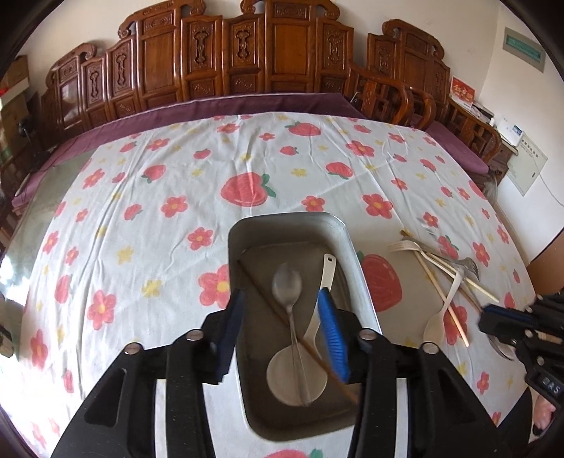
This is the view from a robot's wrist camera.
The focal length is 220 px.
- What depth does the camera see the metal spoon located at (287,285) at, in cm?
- 22.2 centimetres
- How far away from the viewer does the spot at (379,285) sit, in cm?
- 24.3 centimetres
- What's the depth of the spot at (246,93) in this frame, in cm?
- 94.8 centimetres
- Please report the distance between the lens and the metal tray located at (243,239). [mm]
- 236 millimetres
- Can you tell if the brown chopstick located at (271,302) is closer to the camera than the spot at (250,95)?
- yep
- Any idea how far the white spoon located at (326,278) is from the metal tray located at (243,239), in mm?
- 99 millimetres
